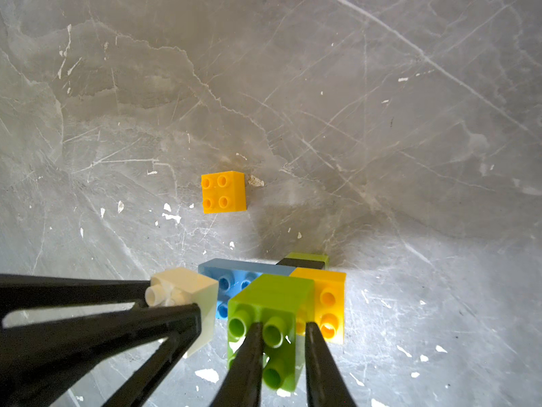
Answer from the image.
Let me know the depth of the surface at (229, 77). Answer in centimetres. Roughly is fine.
19 cm.
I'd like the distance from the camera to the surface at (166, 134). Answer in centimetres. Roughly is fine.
22 cm.
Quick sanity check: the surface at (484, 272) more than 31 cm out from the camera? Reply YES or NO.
NO.
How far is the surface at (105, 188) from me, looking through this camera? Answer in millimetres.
247 mm.
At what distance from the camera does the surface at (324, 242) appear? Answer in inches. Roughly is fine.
7 in.
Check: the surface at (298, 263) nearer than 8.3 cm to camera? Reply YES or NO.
NO.
